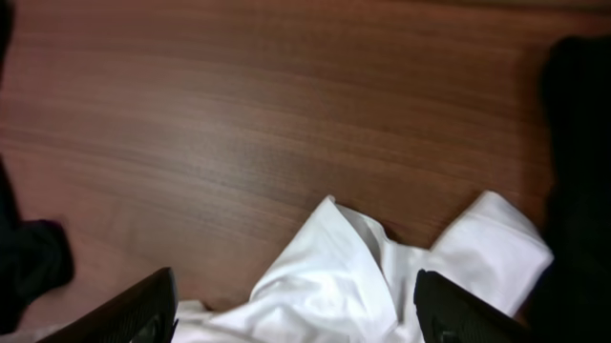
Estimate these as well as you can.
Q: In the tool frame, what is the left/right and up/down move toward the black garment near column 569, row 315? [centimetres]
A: right 18.3 cm and down 10.7 cm
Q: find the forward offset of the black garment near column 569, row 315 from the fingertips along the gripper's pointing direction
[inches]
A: 3.2 in
